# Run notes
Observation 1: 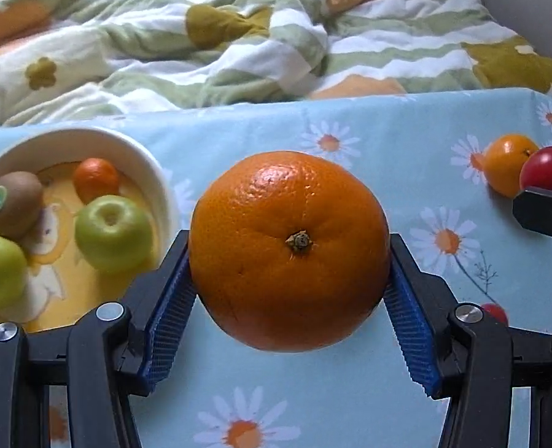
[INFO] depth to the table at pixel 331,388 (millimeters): 229
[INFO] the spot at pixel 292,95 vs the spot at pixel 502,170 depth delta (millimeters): 297
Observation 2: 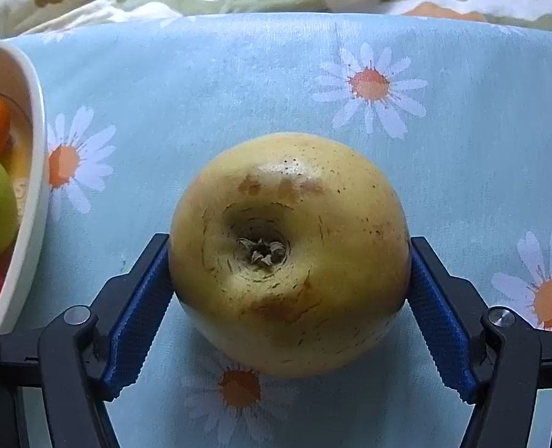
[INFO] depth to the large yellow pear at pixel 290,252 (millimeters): 84
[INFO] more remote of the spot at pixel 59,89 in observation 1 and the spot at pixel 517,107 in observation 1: spot at pixel 59,89 in observation 1
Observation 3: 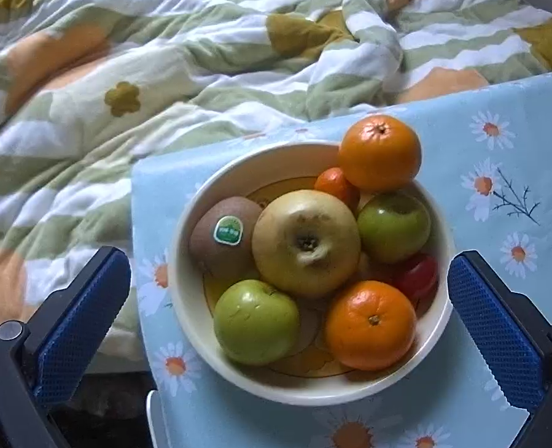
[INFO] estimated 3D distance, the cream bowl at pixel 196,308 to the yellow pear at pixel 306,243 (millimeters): 90
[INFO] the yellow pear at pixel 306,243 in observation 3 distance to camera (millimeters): 226
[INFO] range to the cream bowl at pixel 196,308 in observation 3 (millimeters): 252
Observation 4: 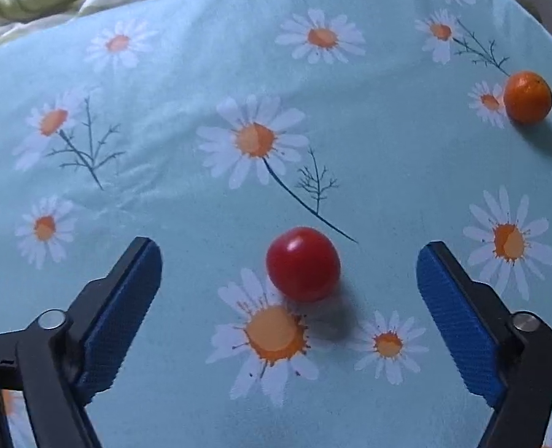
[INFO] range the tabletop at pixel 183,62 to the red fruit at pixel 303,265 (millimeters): 156
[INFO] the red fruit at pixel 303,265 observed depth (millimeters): 154
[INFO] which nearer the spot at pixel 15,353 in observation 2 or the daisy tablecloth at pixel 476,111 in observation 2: spot at pixel 15,353 in observation 2
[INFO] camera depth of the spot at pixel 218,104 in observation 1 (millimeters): 501
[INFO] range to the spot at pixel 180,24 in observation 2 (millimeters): 183
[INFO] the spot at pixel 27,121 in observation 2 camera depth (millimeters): 155
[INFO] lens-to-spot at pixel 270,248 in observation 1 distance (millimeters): 89
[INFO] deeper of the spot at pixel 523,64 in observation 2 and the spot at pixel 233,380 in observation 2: spot at pixel 523,64 in observation 2
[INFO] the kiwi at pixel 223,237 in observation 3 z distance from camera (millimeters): 252
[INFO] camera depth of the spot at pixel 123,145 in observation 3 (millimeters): 593
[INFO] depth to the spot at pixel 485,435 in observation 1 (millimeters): 49
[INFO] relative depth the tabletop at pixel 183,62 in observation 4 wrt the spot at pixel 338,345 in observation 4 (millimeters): 58
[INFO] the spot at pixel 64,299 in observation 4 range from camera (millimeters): 167
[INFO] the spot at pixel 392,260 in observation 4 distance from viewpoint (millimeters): 180
